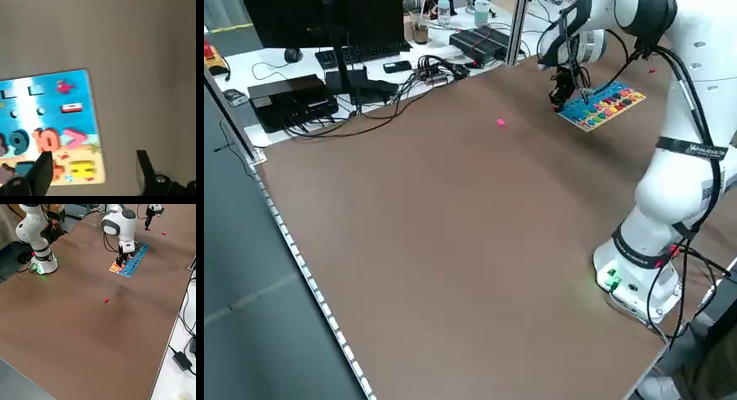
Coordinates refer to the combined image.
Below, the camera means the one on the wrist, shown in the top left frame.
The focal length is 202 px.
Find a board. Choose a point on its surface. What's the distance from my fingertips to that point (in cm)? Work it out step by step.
Where the fingertips would meet: at (95, 156), depth ≈ 15.6 cm
Board: at (76, 82), depth ≈ 28.6 cm
Forward = object depth - fingertip depth = 28.6 - 15.6 = 13.0 cm
Right of the fingertips ≈ -3.5 cm
Down from the fingertips ≈ -5.9 cm
Distance = √(forward² + right² + down²) = √(13.0² + (-3.5)² + (-5.9)²) = 14.7 cm
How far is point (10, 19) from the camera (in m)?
0.28
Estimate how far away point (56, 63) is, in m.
0.29
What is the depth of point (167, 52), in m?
0.26
